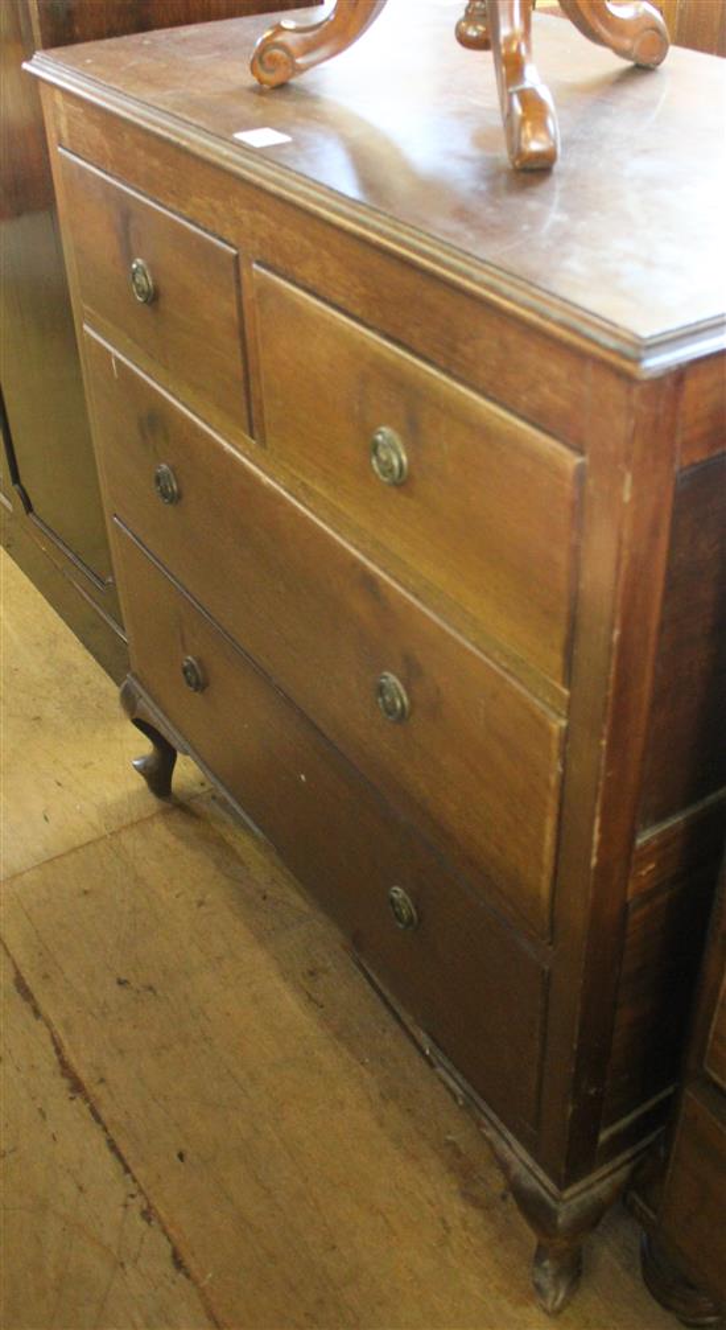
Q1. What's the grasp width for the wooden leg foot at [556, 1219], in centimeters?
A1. About 9.3 cm

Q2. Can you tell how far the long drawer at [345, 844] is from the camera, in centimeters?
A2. About 195.9 cm

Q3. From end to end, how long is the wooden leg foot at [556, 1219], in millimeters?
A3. About 181 mm

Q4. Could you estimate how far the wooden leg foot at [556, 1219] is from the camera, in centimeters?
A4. About 182.0 cm

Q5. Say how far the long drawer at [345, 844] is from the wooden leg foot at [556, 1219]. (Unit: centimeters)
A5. About 41.4 cm

